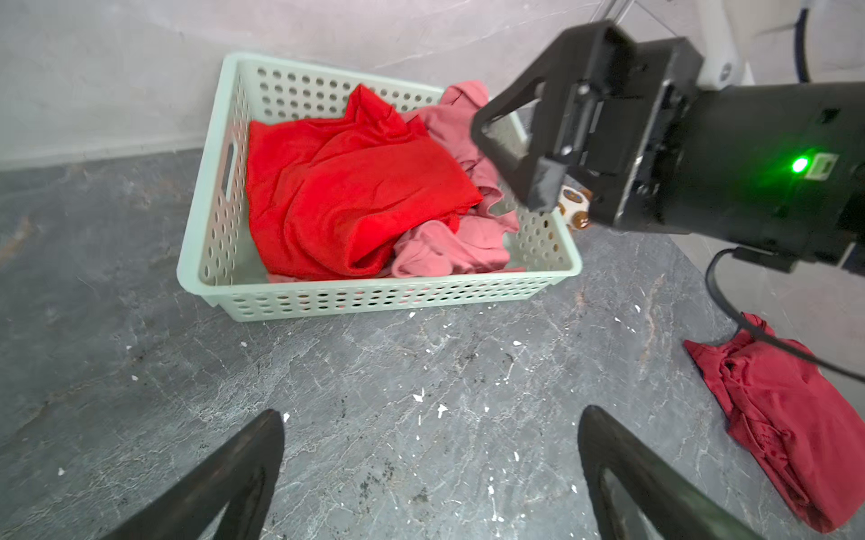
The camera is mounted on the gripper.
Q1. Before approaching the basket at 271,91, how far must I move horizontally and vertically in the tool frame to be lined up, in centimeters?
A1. Aligning the claw with the basket at 271,91 in the tool frame takes 17.7 cm to the left and 9.2 cm up.

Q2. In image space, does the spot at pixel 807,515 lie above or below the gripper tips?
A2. The spot at pixel 807,515 appears below the gripper tips in the image.

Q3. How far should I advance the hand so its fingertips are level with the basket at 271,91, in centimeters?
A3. I'd say 32.5 cm.

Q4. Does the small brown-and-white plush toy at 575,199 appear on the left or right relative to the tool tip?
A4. That's right.

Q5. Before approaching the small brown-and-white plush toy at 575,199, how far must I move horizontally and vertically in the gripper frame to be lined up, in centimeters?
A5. You'd move 20.9 cm to the right and 3.7 cm down.

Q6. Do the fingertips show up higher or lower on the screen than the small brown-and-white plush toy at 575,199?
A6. In the photo, the fingertips appear lower than the small brown-and-white plush toy at 575,199.

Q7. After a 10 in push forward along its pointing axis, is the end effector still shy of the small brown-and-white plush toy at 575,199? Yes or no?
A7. yes

